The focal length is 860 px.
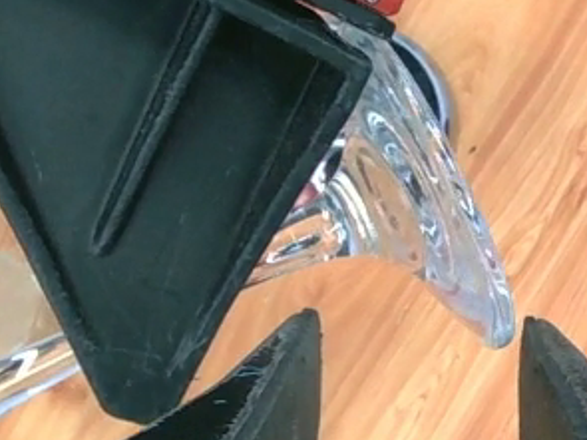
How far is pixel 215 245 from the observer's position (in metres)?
0.149

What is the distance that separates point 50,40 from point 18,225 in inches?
1.16

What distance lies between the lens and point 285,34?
0.407ft

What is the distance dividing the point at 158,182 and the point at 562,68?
451 millimetres

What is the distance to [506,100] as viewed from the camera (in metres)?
0.545

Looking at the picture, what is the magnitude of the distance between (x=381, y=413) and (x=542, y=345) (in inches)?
16.05

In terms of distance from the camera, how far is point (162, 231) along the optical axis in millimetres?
146

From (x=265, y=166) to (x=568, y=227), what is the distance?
0.410 metres

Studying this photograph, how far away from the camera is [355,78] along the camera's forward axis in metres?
0.128

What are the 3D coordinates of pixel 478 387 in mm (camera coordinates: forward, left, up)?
(508, -112, -101)

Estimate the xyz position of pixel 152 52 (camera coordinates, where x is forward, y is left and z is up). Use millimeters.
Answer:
(136, 21, 25)

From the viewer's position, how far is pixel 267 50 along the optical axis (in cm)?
13.6

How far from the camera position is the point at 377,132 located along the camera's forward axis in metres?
0.146

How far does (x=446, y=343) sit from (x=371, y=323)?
0.049m

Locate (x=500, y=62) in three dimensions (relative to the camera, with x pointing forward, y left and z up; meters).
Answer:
(0.552, -0.136, 0.103)

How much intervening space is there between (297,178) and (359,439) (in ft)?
1.345

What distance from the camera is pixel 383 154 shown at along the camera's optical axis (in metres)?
0.149

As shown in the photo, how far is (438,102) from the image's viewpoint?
54.1cm
